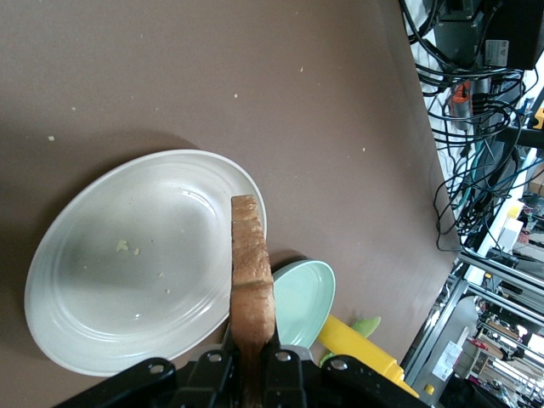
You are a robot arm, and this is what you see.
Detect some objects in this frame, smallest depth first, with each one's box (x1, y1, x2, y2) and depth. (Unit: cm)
- white plate: [25, 150, 266, 376]; 26.4 cm
- green plastic object: [274, 260, 336, 348]; 48.4 cm
- yellow plastic bottle: [318, 314, 419, 398]; 53.5 cm
- green plastic object: [319, 316, 381, 367]; 68.7 cm

